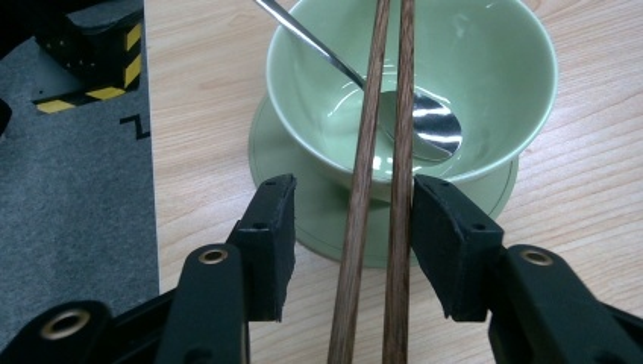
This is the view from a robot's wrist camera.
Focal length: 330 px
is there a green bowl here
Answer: yes
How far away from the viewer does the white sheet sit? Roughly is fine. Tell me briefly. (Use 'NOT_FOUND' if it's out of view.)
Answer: NOT_FOUND
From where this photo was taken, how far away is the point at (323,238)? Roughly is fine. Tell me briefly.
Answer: 0.18 m.
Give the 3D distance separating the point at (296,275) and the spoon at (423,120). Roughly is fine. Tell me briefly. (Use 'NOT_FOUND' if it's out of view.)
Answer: My estimate is 0.10 m.
